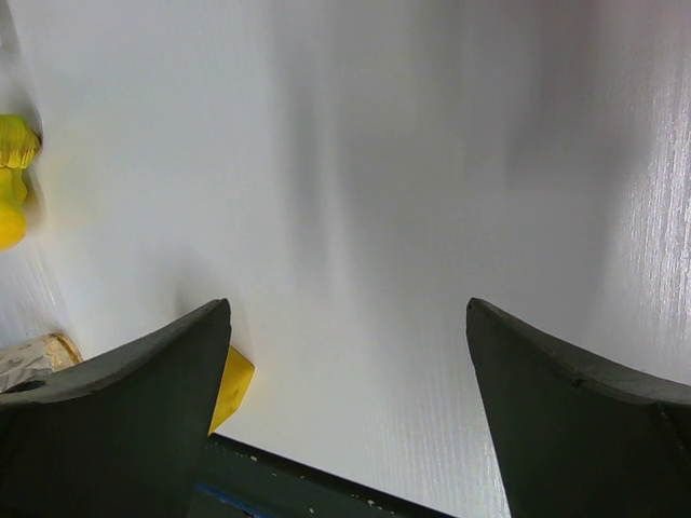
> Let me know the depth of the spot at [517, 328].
approx. 11.2 cm
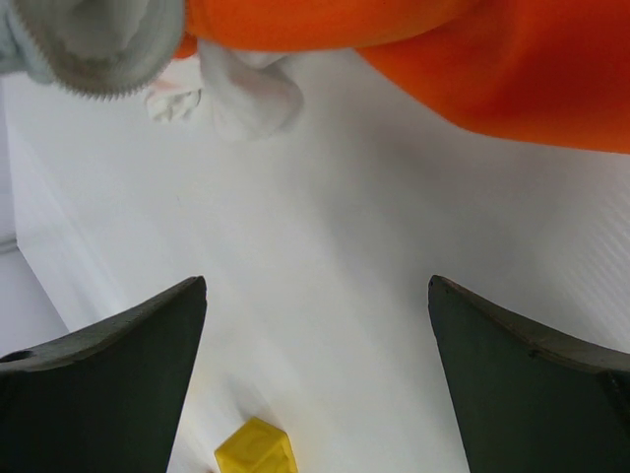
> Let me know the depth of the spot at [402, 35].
approx. 11.8 cm
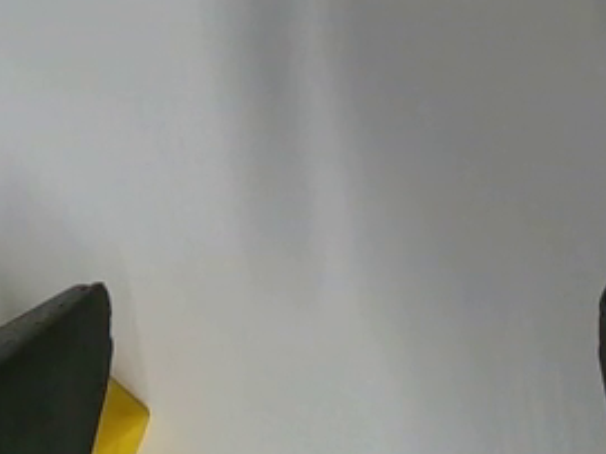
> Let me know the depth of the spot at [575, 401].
approx. 21.2 cm
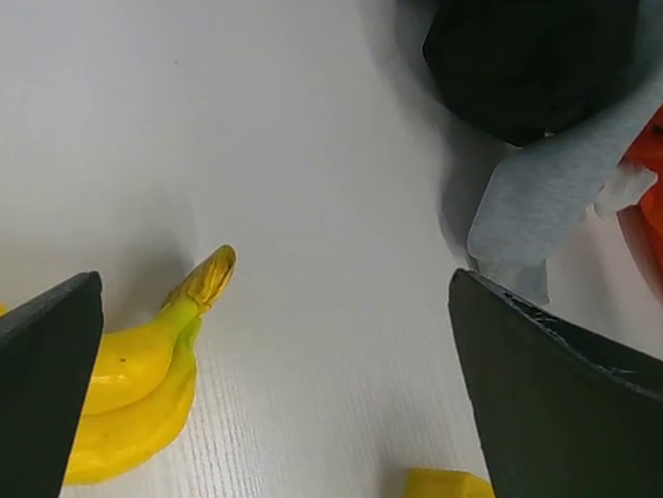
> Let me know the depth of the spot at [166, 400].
approx. 29.1 cm
